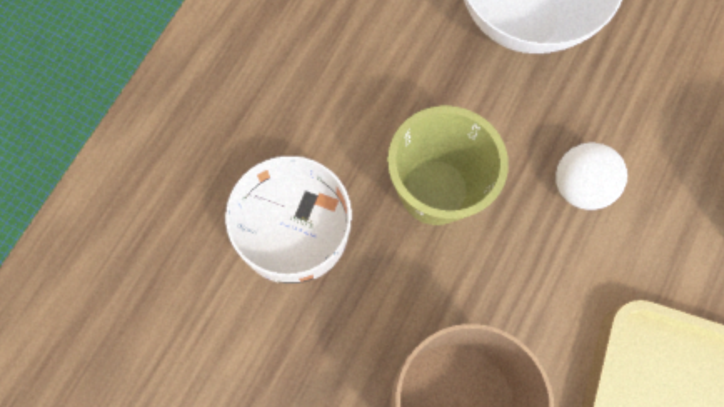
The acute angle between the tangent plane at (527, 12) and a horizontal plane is 0°.
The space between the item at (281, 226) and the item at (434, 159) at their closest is 0.030 m.
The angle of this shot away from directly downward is 18°.
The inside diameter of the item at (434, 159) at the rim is 0.062 m.
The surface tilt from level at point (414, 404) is 0°.
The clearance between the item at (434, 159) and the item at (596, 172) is 0.046 m.
